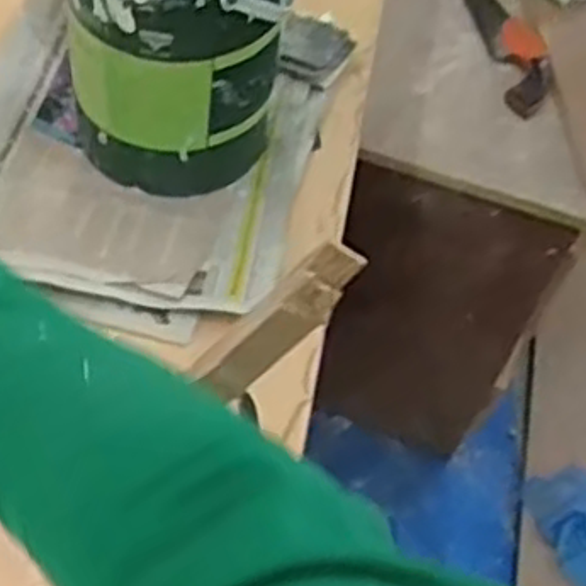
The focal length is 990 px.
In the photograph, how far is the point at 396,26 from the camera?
4.524 feet

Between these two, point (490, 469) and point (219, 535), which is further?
point (490, 469)

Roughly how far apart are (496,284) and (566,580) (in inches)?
20.22

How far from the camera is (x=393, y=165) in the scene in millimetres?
1288

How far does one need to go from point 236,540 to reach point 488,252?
1059 millimetres

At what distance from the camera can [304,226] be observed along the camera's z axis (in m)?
0.84

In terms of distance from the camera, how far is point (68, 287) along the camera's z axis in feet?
2.50

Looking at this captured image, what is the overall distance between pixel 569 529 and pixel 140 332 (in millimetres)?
1078

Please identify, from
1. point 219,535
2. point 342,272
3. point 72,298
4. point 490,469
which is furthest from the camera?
point 490,469

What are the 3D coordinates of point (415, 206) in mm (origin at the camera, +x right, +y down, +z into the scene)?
(150, -106, 1311)

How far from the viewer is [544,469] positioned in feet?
6.05

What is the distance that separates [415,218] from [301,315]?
2.940 feet

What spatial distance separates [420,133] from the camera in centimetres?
132.2

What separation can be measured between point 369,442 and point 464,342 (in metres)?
0.33

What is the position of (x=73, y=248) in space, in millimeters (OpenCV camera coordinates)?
(-176, -36, 792)

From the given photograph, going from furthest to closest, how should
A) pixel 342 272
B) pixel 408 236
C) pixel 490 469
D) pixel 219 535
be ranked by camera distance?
1. pixel 490 469
2. pixel 408 236
3. pixel 342 272
4. pixel 219 535

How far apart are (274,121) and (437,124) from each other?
487mm

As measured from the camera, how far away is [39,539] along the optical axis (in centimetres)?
38.0

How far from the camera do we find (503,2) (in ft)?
4.75

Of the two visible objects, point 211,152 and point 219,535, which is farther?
point 211,152

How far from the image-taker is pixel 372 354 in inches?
62.29

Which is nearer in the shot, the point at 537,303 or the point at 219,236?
the point at 219,236

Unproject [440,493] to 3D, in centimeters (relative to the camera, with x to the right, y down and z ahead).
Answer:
(25.4, 34.8, 174.2)
